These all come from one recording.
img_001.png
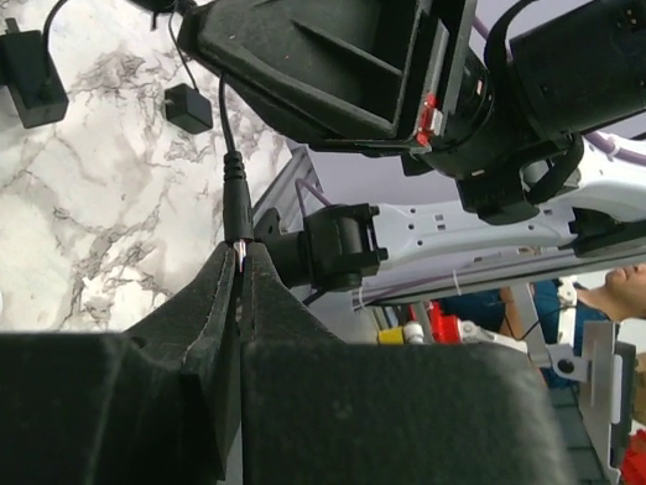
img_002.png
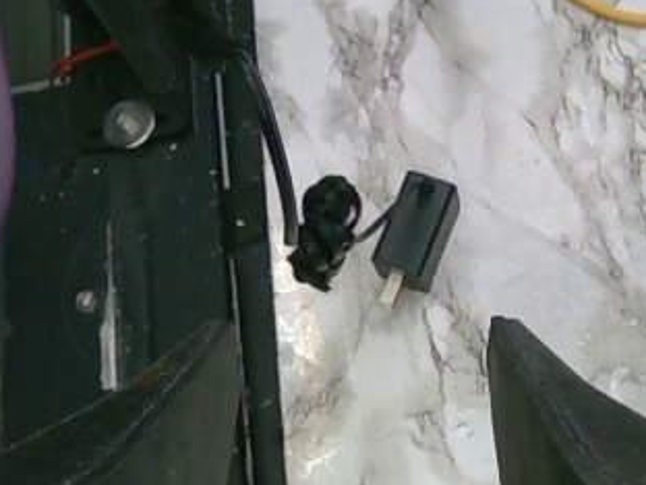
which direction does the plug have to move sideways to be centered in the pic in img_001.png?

right

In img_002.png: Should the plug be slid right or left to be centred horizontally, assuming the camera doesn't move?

left

